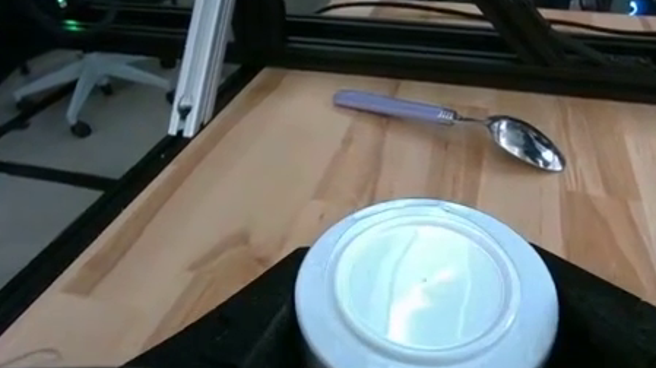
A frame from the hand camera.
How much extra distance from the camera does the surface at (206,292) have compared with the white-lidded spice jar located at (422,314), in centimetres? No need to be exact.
15
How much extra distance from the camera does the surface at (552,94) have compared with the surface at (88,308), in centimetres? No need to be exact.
11
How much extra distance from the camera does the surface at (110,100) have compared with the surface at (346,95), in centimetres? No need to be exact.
187
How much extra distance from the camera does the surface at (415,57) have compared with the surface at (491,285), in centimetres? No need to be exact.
28
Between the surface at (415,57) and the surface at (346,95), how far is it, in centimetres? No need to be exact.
6
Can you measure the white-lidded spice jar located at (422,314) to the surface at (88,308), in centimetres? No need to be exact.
19
